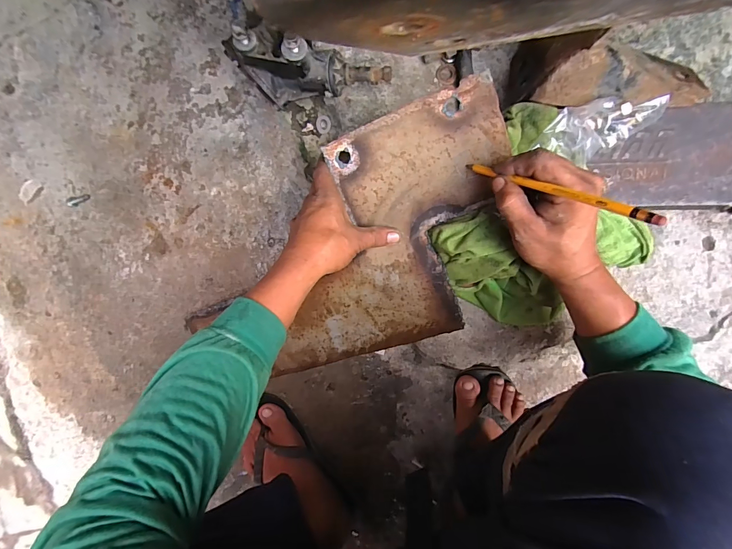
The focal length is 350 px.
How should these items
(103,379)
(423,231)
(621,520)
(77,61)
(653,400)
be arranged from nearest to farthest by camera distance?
(621,520) → (653,400) → (423,231) → (77,61) → (103,379)

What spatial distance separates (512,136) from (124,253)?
0.580 meters

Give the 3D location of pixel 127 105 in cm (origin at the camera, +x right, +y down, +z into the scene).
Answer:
(-36.3, -25.7, 53.6)

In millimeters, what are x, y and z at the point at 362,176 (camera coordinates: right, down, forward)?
(-5, -113, 409)

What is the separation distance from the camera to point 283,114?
50.6 cm

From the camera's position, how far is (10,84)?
557 mm

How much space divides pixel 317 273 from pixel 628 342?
11.33 inches

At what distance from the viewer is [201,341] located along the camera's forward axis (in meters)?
0.291

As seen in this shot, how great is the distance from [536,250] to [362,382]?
1.091ft

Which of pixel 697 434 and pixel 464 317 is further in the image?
pixel 464 317

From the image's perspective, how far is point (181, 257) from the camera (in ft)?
1.807

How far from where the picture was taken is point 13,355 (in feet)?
1.988

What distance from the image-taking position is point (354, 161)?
1.328ft

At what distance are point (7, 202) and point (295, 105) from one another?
1.651 feet

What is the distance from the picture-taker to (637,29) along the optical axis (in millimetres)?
423

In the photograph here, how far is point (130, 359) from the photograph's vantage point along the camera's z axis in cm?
58.0

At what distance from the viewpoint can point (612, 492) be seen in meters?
0.160

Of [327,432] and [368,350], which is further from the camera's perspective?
[327,432]

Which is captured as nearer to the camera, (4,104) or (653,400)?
(653,400)

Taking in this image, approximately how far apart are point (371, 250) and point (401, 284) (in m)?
0.056

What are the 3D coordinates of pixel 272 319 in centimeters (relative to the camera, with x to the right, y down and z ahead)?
(-8.4, 4.0, 31.7)

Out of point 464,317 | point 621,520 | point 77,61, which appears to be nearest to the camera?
point 621,520

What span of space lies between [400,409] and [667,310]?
37.7 centimetres
